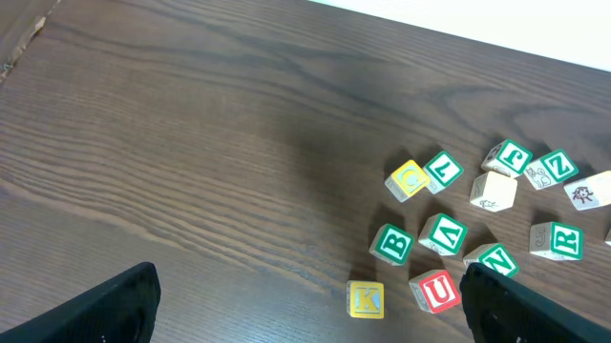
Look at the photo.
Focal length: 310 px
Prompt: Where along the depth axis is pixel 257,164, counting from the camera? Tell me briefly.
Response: About 348 mm.

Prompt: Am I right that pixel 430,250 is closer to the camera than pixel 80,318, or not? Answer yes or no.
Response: No.

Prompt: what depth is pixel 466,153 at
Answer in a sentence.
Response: It's 354 mm away.

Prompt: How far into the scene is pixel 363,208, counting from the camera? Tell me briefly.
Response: Looks like 334 mm.

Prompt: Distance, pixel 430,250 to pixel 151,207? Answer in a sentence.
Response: My estimate is 299 mm.

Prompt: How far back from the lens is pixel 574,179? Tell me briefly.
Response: Roughly 347 mm.

